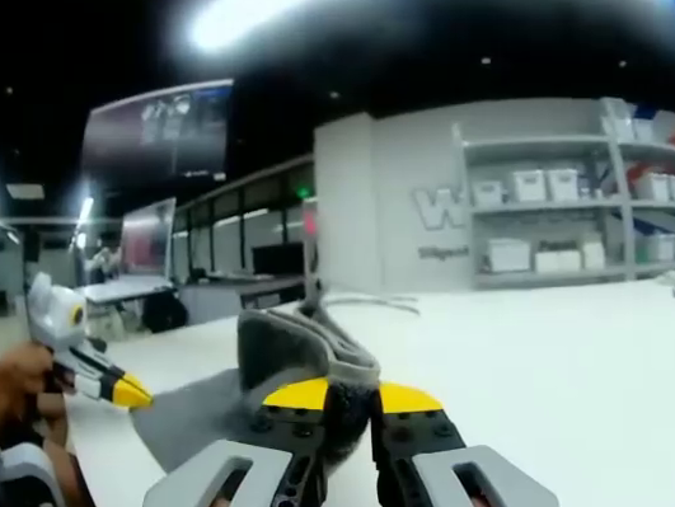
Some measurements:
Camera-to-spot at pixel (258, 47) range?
Approximately 1.81 m.

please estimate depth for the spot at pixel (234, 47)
Approximately 1.74 m.

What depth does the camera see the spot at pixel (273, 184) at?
Approximately 4.20 m.

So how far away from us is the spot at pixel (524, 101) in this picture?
Approximately 2.09 m.

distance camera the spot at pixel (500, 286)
Approximately 2.27 m.

